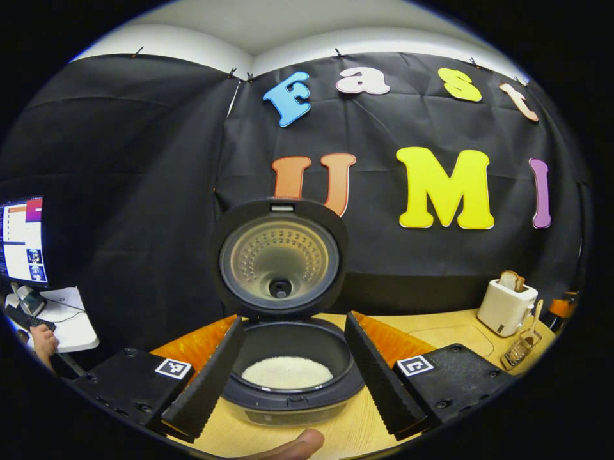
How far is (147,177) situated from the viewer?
55.7 centimetres

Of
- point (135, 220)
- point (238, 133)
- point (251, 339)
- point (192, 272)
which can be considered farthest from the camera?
point (238, 133)

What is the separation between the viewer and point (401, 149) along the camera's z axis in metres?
0.52

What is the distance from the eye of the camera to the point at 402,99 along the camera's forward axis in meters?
0.51

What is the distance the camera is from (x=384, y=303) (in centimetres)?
57.4

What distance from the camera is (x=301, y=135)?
686 mm

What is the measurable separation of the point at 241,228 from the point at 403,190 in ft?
1.58

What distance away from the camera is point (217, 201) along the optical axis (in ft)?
2.50

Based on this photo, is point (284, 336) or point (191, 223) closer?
point (284, 336)

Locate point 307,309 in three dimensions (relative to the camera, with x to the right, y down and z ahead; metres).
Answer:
(0.002, 0.157, 0.327)

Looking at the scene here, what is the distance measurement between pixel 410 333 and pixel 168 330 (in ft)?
2.91

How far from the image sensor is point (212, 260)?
0.882ft

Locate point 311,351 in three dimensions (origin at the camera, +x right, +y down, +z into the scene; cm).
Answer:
(1.0, 23.5, 28.8)

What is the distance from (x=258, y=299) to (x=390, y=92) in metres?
0.83

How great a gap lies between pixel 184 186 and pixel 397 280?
84.0cm

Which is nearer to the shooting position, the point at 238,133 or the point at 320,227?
the point at 320,227

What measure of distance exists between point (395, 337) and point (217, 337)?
110 mm

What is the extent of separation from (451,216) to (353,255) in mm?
331

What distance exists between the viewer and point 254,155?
0.74 meters

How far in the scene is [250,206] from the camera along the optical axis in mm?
248

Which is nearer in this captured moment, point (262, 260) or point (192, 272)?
point (262, 260)

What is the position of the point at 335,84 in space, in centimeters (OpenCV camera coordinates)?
(12.6, -67.8, 61.5)

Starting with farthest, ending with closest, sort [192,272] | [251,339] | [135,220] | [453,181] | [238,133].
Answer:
[238,133]
[192,272]
[135,220]
[453,181]
[251,339]
